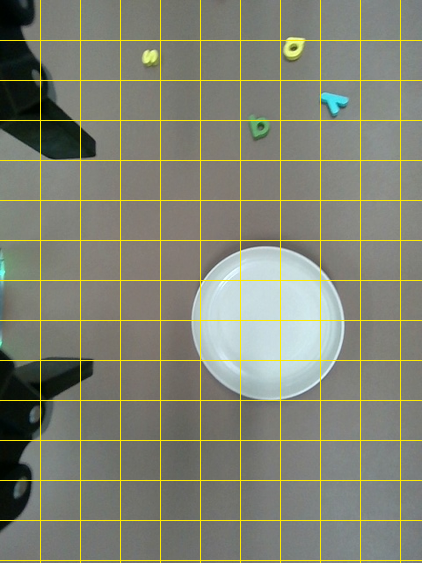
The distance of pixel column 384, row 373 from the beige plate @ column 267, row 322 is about 155mm.
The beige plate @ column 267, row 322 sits 459mm from the camera.
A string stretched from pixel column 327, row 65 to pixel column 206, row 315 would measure 368mm.
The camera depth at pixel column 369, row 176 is 423mm.
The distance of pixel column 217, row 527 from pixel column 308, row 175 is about 505mm.
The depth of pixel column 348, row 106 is 432mm.
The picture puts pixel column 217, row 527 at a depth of 480mm.
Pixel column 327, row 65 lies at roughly 440mm from the camera.
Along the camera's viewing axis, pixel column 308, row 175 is 448mm out.
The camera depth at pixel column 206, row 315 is 479mm.
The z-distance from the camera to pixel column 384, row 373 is 416mm.
